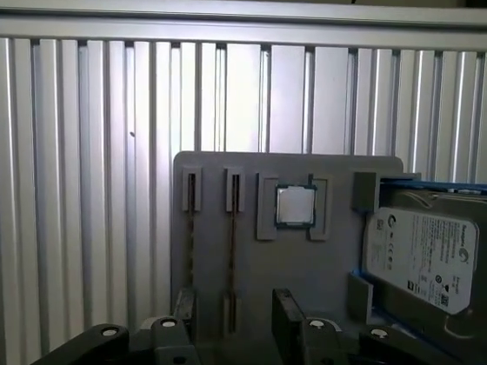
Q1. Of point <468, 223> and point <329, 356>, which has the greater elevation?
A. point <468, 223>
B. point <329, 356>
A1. B.

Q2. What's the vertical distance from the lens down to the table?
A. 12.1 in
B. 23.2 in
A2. A.

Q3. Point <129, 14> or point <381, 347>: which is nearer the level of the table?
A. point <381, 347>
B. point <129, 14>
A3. B.

